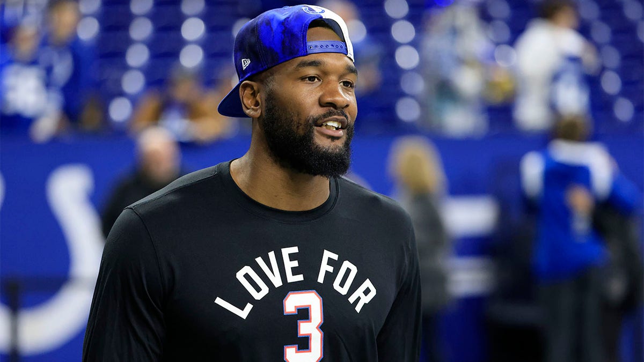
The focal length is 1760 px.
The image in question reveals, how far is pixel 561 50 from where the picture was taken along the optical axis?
16359mm

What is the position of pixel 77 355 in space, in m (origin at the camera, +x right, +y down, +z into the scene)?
(-1.95, 1.39, 13.99)

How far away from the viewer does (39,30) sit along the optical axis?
1605 centimetres

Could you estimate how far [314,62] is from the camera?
4.47 m

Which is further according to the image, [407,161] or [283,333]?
[407,161]

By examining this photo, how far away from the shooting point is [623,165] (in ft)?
52.3

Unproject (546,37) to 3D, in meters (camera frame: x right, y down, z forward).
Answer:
(2.11, -1.35, 16.47)

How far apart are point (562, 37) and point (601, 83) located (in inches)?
262

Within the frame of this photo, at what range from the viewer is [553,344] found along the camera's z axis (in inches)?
515

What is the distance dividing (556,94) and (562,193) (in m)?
3.66

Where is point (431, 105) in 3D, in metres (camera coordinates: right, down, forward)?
(1.02, -0.71, 16.45)

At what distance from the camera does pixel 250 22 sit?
4.73 meters

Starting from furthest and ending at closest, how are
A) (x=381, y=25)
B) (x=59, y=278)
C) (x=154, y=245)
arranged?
(x=381, y=25), (x=59, y=278), (x=154, y=245)

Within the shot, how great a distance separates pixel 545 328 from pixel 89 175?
385cm

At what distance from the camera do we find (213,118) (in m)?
14.8

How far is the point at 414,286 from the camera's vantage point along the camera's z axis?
16.6ft

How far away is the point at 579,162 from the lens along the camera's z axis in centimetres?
1278

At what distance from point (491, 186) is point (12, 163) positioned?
14.1ft

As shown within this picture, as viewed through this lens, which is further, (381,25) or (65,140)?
(381,25)

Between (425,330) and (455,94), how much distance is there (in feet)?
11.1

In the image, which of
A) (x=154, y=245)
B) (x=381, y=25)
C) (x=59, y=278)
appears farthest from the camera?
(x=381, y=25)

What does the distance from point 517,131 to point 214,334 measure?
38.1 ft
